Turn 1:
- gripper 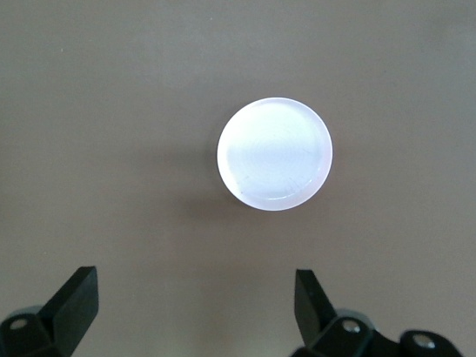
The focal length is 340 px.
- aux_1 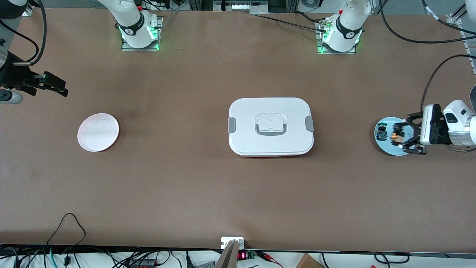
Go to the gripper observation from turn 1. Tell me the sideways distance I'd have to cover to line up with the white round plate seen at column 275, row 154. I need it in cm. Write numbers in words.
right by ten centimetres

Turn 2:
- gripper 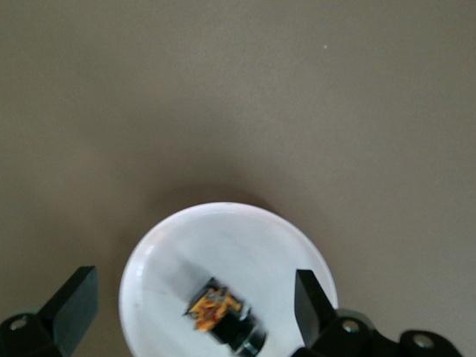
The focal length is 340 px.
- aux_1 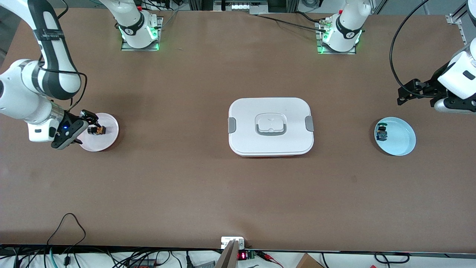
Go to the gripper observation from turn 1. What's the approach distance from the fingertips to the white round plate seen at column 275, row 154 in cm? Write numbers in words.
thirty-nine centimetres

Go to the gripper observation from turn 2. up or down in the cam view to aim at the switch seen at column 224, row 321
down

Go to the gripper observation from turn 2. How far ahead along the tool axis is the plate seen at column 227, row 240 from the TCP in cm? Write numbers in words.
thirteen centimetres

